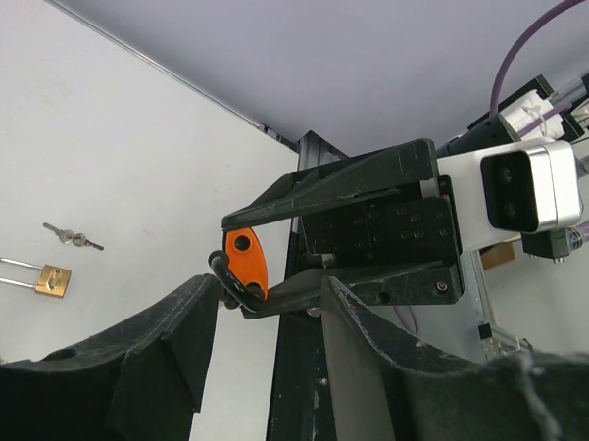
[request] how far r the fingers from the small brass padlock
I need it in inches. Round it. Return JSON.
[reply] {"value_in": 13}
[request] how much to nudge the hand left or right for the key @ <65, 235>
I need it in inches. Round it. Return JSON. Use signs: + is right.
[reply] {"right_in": -9}
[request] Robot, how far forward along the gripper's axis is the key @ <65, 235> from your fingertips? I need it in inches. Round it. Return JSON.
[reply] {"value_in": 7}
